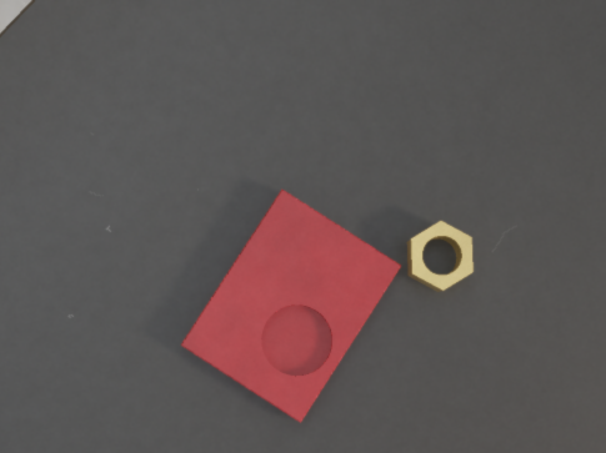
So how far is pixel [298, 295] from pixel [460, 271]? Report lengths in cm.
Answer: 7cm
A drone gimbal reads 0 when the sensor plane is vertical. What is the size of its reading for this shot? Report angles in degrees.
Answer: 83°
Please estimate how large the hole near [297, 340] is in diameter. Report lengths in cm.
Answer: 3cm
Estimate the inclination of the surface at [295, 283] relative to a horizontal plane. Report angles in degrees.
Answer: 0°
